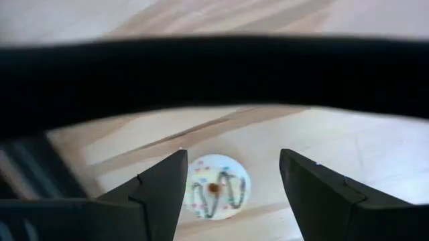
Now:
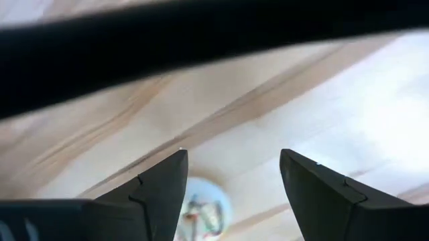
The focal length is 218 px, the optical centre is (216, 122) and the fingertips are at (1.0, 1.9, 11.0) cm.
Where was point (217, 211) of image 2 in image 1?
[241, 185]
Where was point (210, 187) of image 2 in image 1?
[235, 163]
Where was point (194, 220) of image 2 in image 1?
[218, 191]
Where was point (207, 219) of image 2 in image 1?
[231, 191]
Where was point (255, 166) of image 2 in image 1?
[274, 152]
